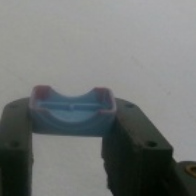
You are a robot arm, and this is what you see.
| the point at x=48, y=16 range from camera | 25.2 cm. |
| the point at x=104, y=191 depth value | 15.5 cm. |
| closer to camera (the point at x=133, y=41 vs the point at x=172, y=11) | The point at x=133, y=41. |
| the point at x=4, y=48 camera range | 20.6 cm. |
| dist the point at x=69, y=63 to the point at x=48, y=16 | 6.0 cm. |
| depth reading for the point at x=47, y=56 | 21.5 cm. |
| the point at x=69, y=63 range from camera | 21.7 cm. |
